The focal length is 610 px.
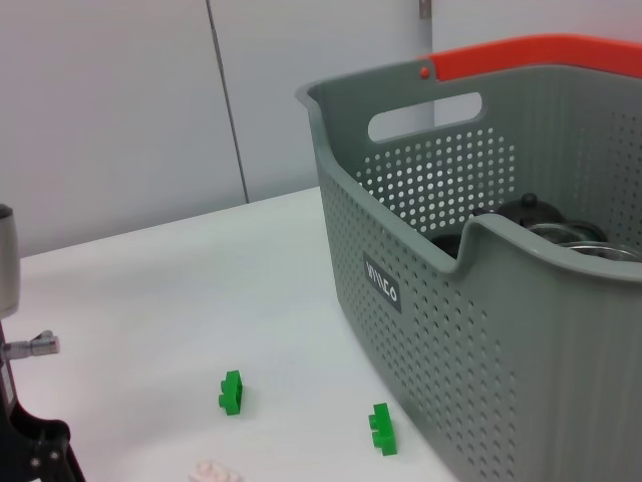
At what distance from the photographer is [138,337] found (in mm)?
537

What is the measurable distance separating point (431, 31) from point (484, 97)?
0.278m

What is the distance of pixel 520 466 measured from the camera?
282 mm

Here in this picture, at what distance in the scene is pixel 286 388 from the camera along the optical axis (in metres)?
0.457

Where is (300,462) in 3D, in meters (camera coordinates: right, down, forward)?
(-0.017, 0.140, 0.393)

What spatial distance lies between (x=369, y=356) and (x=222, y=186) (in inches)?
15.52

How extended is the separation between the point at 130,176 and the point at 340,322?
1.180ft

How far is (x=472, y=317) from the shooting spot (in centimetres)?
28.0

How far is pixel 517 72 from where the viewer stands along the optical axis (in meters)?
0.538

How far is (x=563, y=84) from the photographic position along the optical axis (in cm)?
53.3

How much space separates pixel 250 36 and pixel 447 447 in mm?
530

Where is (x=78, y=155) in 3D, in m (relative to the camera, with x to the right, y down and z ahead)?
(-0.286, -0.103, 0.706)

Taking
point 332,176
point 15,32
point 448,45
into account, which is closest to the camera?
point 332,176

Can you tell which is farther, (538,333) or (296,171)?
(296,171)

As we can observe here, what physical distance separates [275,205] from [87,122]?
233mm

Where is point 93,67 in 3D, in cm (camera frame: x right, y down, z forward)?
(-25.5, -19.4, 67.2)

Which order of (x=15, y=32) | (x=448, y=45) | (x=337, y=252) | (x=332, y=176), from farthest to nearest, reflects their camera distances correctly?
(x=448, y=45)
(x=15, y=32)
(x=337, y=252)
(x=332, y=176)

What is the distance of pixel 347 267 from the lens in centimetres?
45.5

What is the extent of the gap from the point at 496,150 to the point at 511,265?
0.354 m

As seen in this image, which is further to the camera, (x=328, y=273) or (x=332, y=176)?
(x=328, y=273)

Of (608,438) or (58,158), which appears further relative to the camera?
(58,158)

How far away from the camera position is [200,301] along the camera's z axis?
57.7 centimetres

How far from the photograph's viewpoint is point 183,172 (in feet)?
2.466
